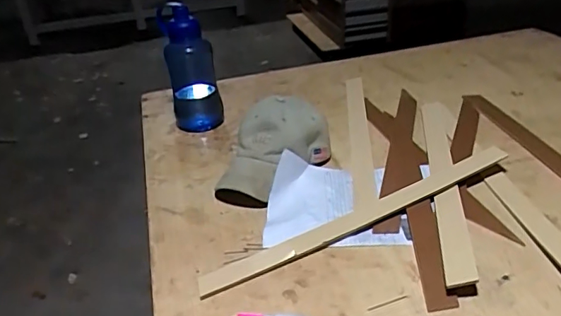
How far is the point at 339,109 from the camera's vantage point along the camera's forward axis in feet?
3.731

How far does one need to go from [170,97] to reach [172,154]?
0.272 m

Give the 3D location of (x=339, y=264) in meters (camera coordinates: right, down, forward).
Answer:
(0.084, 0.152, 0.708)

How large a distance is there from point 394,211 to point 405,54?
2.480ft

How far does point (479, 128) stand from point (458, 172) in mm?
220

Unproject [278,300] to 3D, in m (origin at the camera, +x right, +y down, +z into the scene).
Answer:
(-0.003, 0.190, 0.662)

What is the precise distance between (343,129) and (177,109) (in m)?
0.357

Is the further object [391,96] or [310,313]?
[391,96]

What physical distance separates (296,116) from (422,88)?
17.24 inches

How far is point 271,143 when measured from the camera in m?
0.863

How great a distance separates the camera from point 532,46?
147.1 centimetres

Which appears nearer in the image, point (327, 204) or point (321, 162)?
point (327, 204)

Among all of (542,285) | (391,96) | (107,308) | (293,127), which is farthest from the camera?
(107,308)

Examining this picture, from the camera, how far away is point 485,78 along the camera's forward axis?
1171 millimetres

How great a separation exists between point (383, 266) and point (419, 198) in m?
0.150

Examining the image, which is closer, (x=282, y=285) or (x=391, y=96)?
(x=282, y=285)

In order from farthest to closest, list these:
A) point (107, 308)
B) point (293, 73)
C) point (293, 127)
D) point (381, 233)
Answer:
1. point (107, 308)
2. point (293, 73)
3. point (293, 127)
4. point (381, 233)

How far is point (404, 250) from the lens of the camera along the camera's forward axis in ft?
2.379

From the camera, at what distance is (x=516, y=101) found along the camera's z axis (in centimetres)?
109.6

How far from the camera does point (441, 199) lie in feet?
2.617

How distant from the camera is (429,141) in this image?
96.1 centimetres

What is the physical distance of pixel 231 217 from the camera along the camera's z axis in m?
0.827

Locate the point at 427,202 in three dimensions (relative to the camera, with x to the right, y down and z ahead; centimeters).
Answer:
(23.4, 7.1, 79.0)
